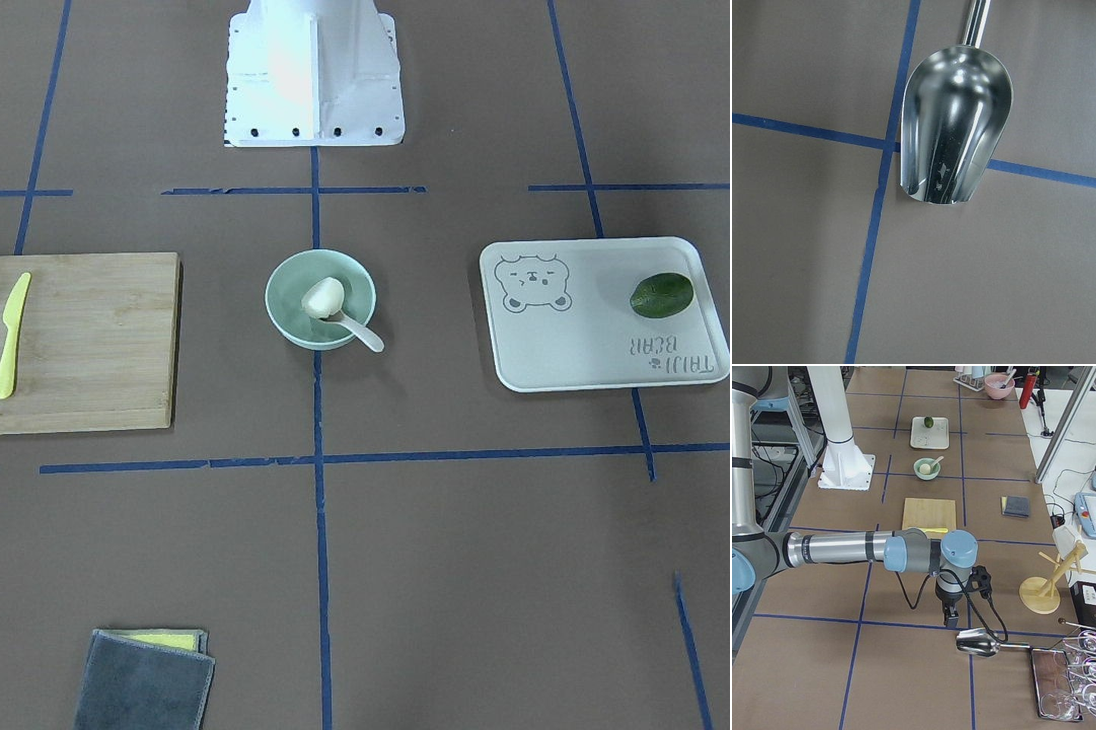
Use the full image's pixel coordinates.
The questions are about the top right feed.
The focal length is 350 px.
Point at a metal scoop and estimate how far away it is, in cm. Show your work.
Pixel: (956, 121)
Endpoints: (903, 93), (1009, 108)
Size in pixels = √((1009 - 903)² + (108 - 93)²) = 107 px
Real size ≈ 9.6 cm
Depth = focal length · real size / size in pixels = 350 · 9.6 / 107 = 31.4 cm
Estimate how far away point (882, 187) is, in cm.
35.4
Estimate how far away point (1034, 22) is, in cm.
35.3
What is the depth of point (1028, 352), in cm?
36.2
